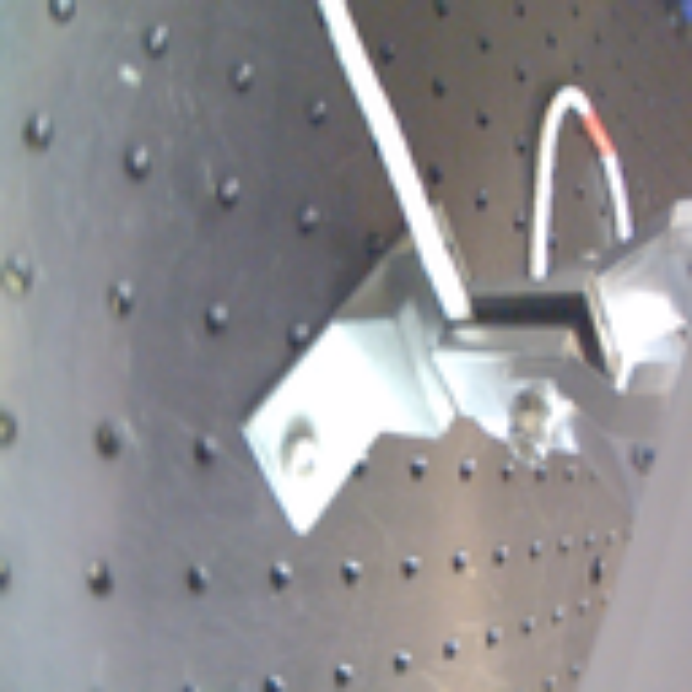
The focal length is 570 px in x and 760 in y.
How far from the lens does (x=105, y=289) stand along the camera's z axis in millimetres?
119

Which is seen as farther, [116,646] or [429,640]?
[429,640]

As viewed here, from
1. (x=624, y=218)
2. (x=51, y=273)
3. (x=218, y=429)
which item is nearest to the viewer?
(x=51, y=273)

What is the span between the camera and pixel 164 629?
0.412 feet

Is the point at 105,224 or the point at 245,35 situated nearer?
the point at 105,224

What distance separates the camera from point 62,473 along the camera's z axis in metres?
0.113

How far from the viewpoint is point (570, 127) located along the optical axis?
0.242 metres

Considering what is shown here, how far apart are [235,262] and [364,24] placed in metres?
0.074

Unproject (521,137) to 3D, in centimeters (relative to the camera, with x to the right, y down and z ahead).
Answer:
(7.3, -6.3, 21.6)

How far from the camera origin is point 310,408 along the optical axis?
0.488ft

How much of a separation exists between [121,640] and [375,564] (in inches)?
3.04

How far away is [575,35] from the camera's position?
0.820 feet

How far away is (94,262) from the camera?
118mm

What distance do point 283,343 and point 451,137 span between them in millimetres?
86

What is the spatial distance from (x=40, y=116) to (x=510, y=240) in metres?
0.164

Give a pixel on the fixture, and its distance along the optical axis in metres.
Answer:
(364,391), 0.159 metres

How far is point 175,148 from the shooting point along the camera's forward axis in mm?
130

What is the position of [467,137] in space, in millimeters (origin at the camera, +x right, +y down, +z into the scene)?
(45, -56, 195)
